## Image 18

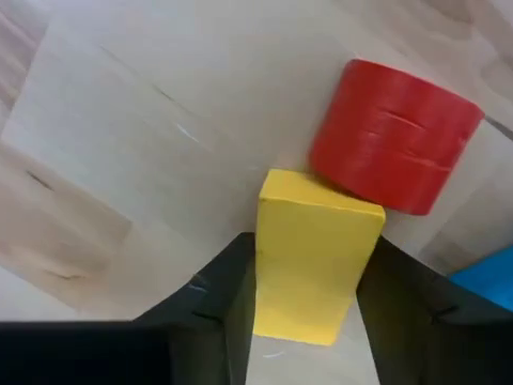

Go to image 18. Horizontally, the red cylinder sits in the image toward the right.
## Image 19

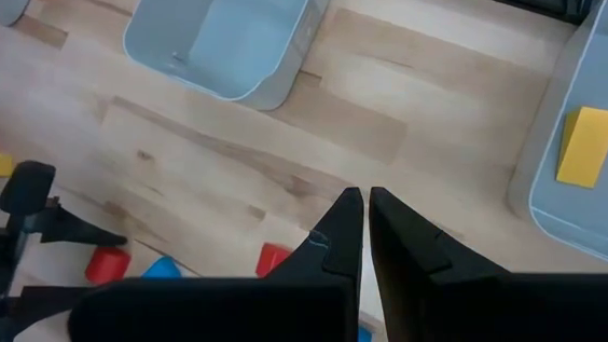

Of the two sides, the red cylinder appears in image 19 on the left.
